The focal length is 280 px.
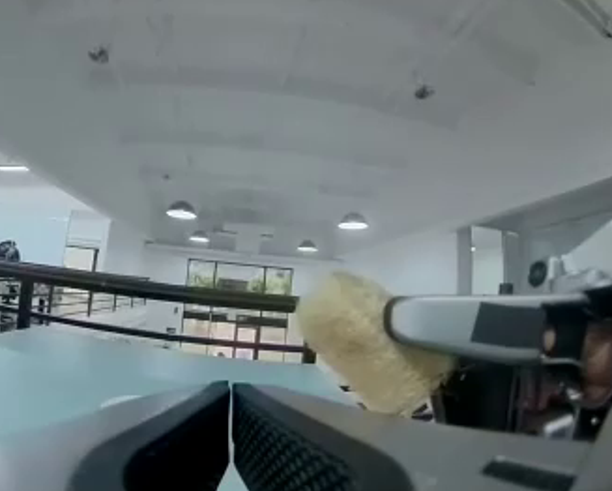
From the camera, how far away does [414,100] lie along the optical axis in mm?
3641

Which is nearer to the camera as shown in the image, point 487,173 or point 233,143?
point 487,173

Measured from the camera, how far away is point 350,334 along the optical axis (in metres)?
0.15

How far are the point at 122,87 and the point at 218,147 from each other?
6.010 feet

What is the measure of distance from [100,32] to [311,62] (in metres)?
2.41

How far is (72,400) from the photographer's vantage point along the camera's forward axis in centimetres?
41.5

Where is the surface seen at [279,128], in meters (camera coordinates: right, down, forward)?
(-0.346, -1.794, 4.190)

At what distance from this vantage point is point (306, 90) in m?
3.51

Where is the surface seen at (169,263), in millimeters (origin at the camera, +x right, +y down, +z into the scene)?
(-3111, 423, 5997)

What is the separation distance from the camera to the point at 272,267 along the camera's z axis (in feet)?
22.19

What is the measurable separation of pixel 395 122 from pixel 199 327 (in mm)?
5797

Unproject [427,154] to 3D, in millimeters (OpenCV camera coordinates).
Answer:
(2141, -1533, 4863)

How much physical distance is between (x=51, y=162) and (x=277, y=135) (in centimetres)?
328.8

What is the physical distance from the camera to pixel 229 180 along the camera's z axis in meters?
5.47

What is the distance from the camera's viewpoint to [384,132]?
430.6 cm

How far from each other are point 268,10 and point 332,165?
3.07 m

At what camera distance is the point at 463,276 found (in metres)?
4.51

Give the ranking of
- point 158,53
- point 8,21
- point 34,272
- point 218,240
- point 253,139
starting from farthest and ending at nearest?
1. point 218,240
2. point 253,139
3. point 158,53
4. point 8,21
5. point 34,272

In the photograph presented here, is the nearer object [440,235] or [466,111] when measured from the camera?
[466,111]

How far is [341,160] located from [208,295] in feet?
14.25

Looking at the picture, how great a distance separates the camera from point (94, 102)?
2.97 metres

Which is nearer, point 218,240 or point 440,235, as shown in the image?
point 440,235

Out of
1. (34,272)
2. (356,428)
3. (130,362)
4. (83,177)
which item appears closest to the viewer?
(356,428)
